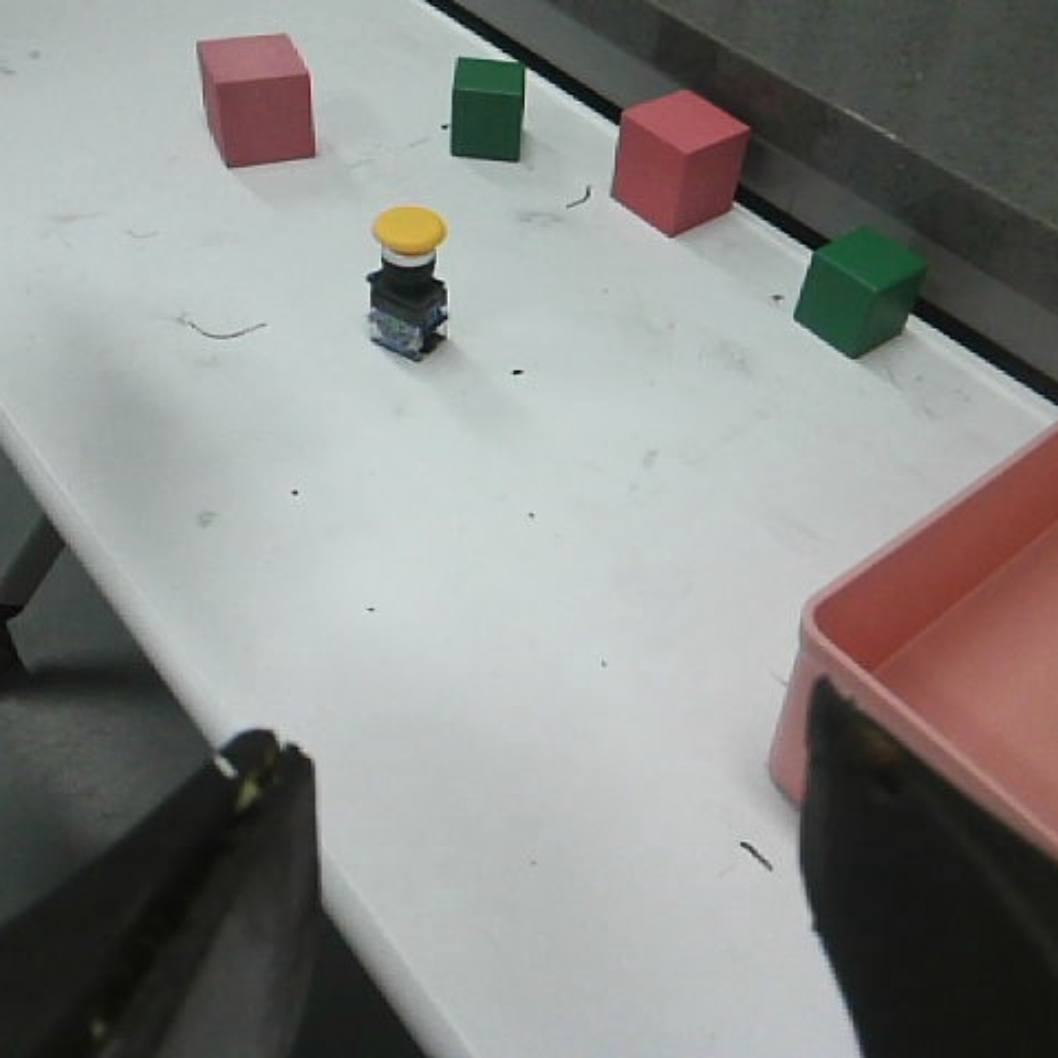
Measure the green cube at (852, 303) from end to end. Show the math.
Actual span ≈ 6.8 cm
Edge pixels: (835, 345), (882, 236)
Span in the image = √((882 - 835)² + (345 - 236)²) = 119 px
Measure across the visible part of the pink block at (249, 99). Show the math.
Actual span ≈ 6.5 cm
Edge pixels: (206, 105), (309, 92)
Span in the image = √((309 - 206)² + (105 - 92)²) = 104 px
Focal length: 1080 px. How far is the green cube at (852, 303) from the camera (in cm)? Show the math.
Distance from the camera = focal length · actual span / span in the image = 1080 · 6.8 / 119 = 61.7 cm
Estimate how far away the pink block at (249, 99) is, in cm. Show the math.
Distance from the camera = focal length · actual span / span in the image = 1080 · 6.5 / 104 = 67.5 cm
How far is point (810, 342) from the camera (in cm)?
64.7
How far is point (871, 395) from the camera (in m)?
0.618
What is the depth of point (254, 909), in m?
0.096
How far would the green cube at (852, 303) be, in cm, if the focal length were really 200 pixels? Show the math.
Distance from the camera = focal length · actual span / span in the image = 200 · 6.8 / 119 = 11.4 cm
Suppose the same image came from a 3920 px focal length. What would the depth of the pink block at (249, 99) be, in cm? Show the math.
Distance from the camera = focal length · actual span / span in the image = 3920 · 6.5 / 104 = 245.0 cm
